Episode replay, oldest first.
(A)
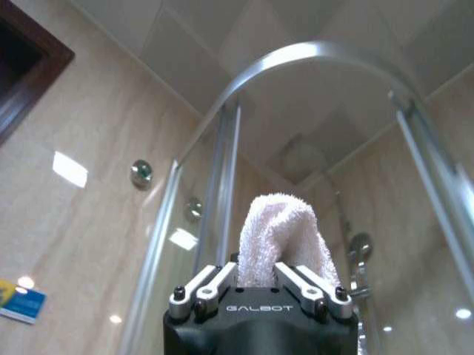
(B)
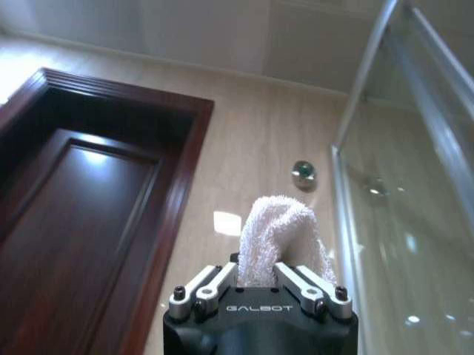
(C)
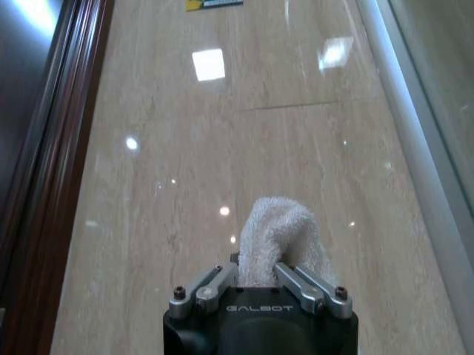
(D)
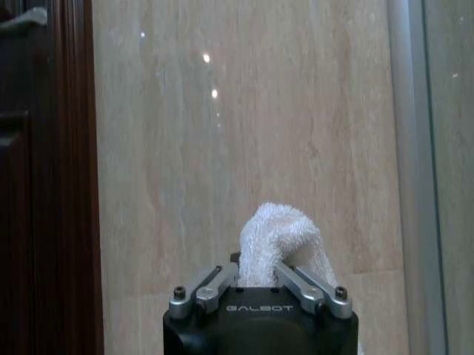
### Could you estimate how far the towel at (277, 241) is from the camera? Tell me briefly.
Estimated at 168 mm.

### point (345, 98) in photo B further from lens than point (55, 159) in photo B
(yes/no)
Yes

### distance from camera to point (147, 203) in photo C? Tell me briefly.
352 mm, roughly.

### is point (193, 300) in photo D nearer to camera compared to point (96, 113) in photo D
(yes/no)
Yes

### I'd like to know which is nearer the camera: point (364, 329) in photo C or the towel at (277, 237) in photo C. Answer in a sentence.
It looks like the towel at (277, 237) in photo C is nearer.

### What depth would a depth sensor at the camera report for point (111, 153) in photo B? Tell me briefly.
Looks like 1054 mm.

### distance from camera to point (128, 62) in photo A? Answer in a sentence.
It's 1221 mm away.

